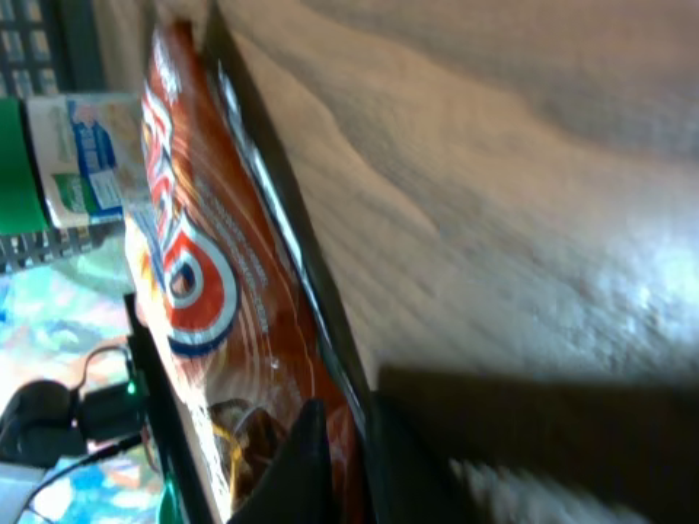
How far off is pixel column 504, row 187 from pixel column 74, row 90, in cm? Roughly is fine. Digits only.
57
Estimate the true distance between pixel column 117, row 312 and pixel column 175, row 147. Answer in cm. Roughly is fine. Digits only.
115
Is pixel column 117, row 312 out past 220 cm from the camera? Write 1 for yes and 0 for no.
0
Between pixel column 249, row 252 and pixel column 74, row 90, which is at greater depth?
pixel column 74, row 90
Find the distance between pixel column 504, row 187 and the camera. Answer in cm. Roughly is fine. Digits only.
5
